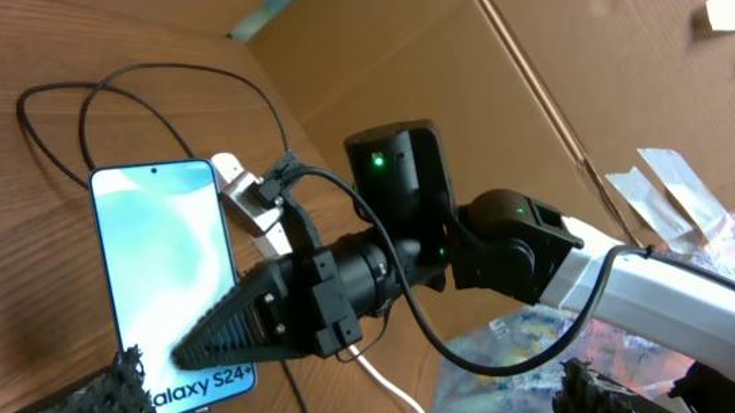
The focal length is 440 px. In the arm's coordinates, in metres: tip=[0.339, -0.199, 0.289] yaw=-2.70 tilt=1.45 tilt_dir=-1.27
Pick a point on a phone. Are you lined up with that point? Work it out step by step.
Phone: pixel (156, 202)
Spot straight below the gripper: below the picture
Gap right in the picture ≈ -0.028 m
Gap up in the picture ≈ 0.169 m
Picture right, in the arm's axes = (cos(yaw), sin(yaw)) = (cos(-2.70), sin(-2.70)) = (-0.904, -0.427)
Picture up, in the arm's axes = (-sin(yaw), cos(yaw)) = (0.427, -0.904)
Move = gap right × picture right + gap up × picture up = -0.028 × (-0.904, -0.427) + 0.169 × (0.427, -0.904) = (0.097, -0.141) m
Target = tip + move = (0.339, -0.199) + (0.097, -0.141) = (0.436, -0.340) m
Length of the move = √(0.097² + (-0.141)²) = 0.171 m
Lined up (within 0.02 m)? 0.171 ≥ 0.02, so no
